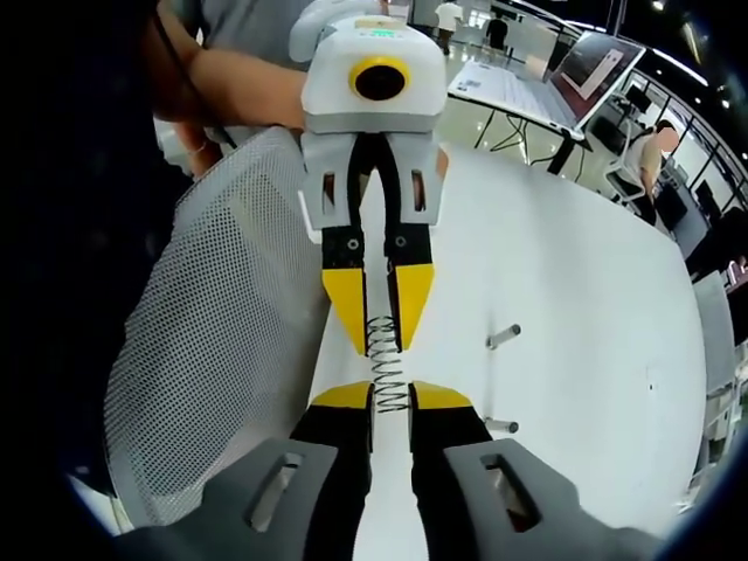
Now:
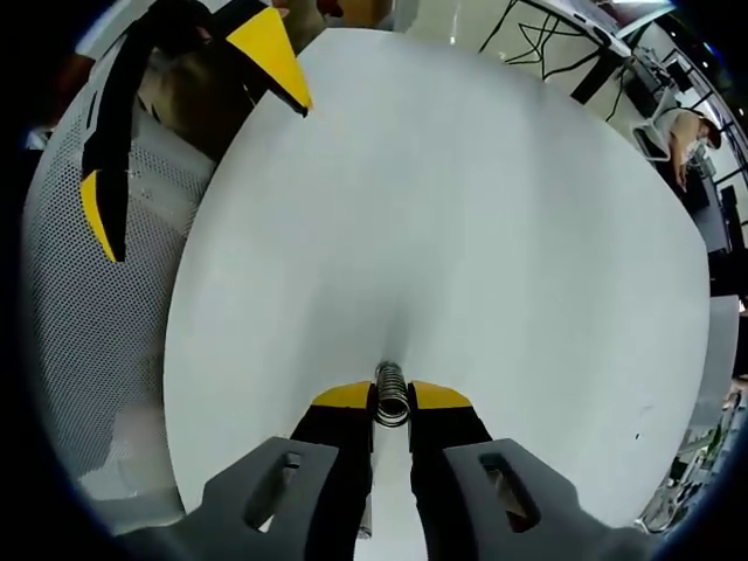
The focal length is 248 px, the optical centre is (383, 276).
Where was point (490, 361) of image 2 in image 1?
[535, 330]
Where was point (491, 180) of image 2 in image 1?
[514, 240]
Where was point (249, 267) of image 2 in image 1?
hidden
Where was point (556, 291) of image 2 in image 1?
[559, 292]
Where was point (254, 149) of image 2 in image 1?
[380, 222]
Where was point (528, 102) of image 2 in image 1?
[524, 187]
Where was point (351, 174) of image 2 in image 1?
[447, 242]
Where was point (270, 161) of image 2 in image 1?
hidden
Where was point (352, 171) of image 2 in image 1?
[447, 240]
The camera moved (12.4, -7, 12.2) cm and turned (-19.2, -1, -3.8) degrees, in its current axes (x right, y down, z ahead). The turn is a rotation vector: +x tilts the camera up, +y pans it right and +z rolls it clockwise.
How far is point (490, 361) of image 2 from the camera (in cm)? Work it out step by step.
Match in image 1: (535, 330)
Lens distortion: too large to triangulate
Estimated depth ≈ 15.7 cm
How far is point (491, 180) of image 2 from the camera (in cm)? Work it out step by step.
Match in image 1: (514, 240)
Lens distortion: too large to triangulate
Estimated depth ≈ 18.1 cm
